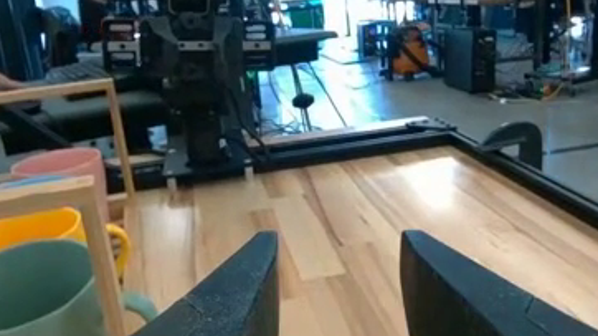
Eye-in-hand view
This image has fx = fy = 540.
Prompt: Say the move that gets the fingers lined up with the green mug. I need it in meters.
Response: 0.189 left and 0.154 down

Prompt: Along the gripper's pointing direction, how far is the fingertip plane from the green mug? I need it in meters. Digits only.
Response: 0.193

